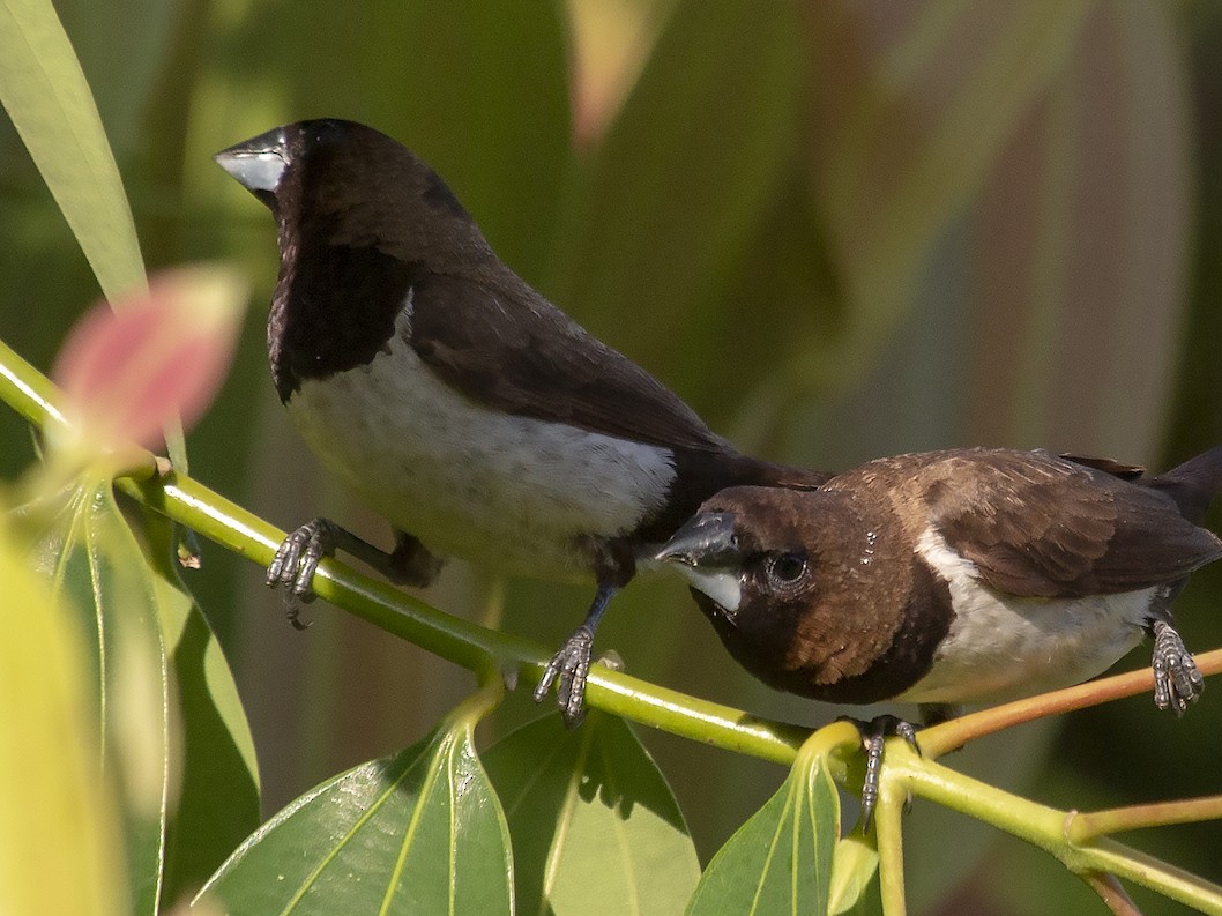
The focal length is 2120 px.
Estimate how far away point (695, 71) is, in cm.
36.5
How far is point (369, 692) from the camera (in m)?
0.358
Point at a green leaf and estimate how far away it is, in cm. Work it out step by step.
Pixel: (202, 737)
Edges: (166, 521), (214, 870)
Apparent size = sqrt((214 - 166)^2 + (870 - 521)^2) = 352 px
Real size: about 3.9 cm
Distance = focal length * real size / apparent size = 2120 * 3.9 / 352 = 23.5 cm
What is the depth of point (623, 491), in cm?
27.6
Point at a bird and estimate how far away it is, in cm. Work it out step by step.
Pixel: (961, 576)
Edges: (694, 598), (1221, 549)
Apparent size = sqrt((1221 - 694)^2 + (598 - 549)^2) = 529 px
Real size: about 6.6 cm
Distance = focal length * real size / apparent size = 2120 * 6.6 / 529 = 26.4 cm
